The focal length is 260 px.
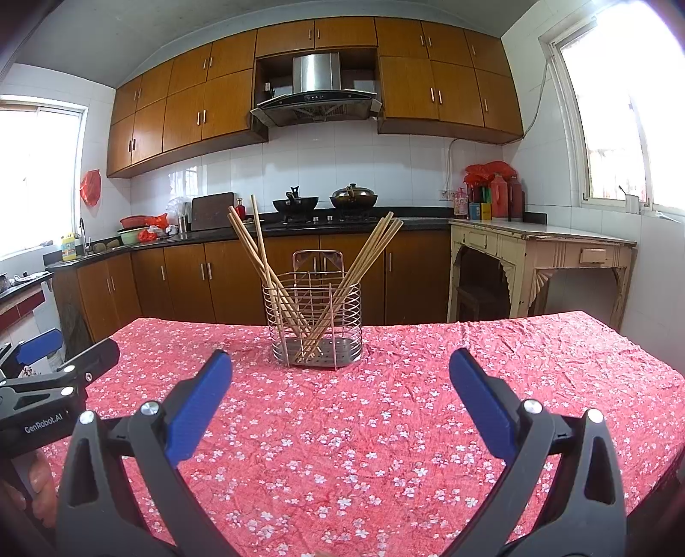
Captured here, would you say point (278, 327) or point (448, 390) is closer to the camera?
point (448, 390)

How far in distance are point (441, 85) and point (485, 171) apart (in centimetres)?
74.7

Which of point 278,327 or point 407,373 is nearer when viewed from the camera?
point 407,373

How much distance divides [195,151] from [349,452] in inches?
90.97

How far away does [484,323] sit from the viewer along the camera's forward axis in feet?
1.69

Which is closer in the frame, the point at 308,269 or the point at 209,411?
the point at 209,411

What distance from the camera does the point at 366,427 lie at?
269 mm

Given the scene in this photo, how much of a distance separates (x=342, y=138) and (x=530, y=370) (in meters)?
2.02

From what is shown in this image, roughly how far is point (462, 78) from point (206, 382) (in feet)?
7.19

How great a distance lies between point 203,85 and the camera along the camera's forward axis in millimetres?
1414

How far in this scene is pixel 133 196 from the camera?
202.2 cm

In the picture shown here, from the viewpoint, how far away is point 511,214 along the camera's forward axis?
1.62 m

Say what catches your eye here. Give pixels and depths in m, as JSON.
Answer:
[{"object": "chopsticks", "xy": [257, 257], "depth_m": 0.400}]

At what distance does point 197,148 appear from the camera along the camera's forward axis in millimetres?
1699

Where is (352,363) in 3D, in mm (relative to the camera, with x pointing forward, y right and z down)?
(400, 17, 133)

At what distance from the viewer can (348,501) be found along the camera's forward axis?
17.3cm

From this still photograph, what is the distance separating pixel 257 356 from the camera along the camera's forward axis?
0.43 m

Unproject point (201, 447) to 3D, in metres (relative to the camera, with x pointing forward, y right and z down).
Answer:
(0.221, -0.157, 0.189)
